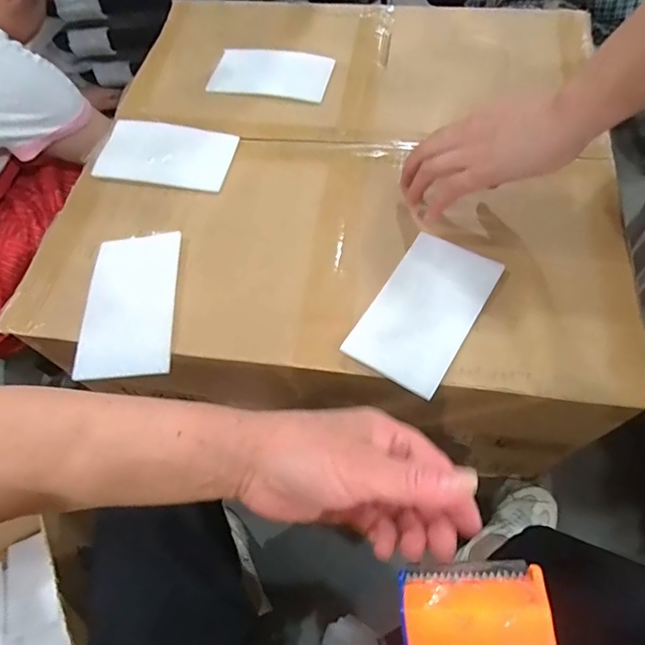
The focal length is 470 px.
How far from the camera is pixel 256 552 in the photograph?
2.744ft

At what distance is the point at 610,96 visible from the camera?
28.8cm

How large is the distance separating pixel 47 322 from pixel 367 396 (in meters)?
0.291

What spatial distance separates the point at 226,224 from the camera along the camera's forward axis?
461mm

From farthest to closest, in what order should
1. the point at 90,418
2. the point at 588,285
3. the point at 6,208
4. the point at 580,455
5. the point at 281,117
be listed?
the point at 580,455
the point at 6,208
the point at 281,117
the point at 588,285
the point at 90,418

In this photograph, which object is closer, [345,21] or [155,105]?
[155,105]

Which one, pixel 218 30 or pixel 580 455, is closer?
pixel 218 30

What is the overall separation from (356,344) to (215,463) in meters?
0.173

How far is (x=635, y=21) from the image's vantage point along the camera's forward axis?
265 millimetres

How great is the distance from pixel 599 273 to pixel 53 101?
0.703 m

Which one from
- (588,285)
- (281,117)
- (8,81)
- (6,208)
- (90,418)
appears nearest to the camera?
(90,418)

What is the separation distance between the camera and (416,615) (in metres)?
0.191

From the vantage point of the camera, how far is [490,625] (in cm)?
18.4

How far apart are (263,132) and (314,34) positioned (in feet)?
0.623

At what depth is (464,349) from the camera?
0.377 metres

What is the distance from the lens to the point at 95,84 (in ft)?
3.653

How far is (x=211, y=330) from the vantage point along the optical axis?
0.404 meters

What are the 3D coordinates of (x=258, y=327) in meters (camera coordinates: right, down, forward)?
(-0.055, 0.005, 0.404)

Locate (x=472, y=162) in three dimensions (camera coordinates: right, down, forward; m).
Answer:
(0.118, -0.126, 0.372)

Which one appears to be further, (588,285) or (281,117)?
(281,117)

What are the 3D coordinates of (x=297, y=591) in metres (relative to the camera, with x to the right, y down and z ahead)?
(-0.042, 0.455, 0.799)

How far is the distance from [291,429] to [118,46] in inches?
43.72

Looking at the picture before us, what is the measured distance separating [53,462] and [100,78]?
1140 mm
